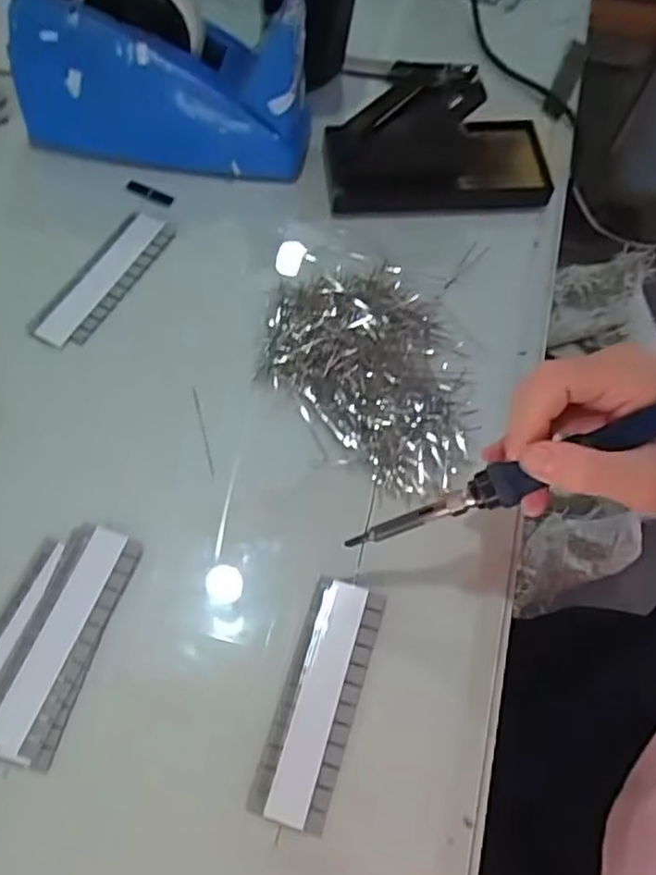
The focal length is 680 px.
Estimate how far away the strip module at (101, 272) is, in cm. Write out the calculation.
Opposite edges: (161, 220), (47, 345)
Real size ~ 11.6 cm
Apparent size = sqrt((161 - 47)**2 + (345 - 220)**2) = 169 px
Depth = focal length * real size / apparent size = 680 * 11.6 / 169 = 46.7 cm
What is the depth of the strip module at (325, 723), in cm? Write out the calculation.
Opposite edges: (356, 584), (281, 826)
Real size ~ 13.4 cm
Apparent size = sqrt((356 - 281)**2 + (826 - 584)**2) = 253 px
Depth = focal length * real size / apparent size = 680 * 13.4 / 253 = 36.0 cm
